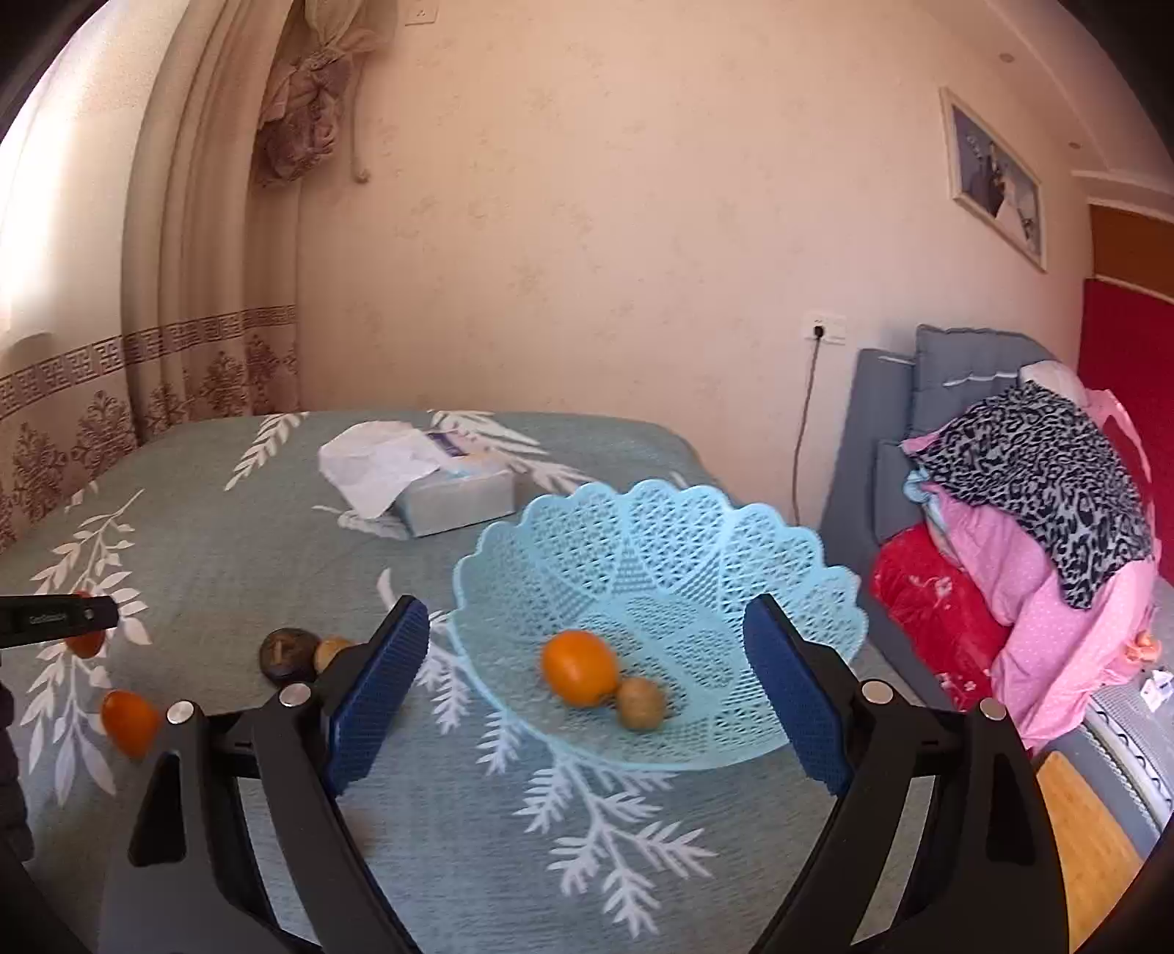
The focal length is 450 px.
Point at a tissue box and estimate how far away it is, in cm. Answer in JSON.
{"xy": [475, 492], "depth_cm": 35.4}
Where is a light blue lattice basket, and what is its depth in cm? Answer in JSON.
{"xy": [658, 568], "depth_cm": 30.5}
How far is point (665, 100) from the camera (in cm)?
89.0
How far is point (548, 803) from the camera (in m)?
0.161
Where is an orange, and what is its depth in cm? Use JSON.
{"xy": [580, 667], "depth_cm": 20.1}
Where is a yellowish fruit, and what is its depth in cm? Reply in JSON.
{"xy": [637, 697], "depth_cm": 19.3}
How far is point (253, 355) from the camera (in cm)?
90.2
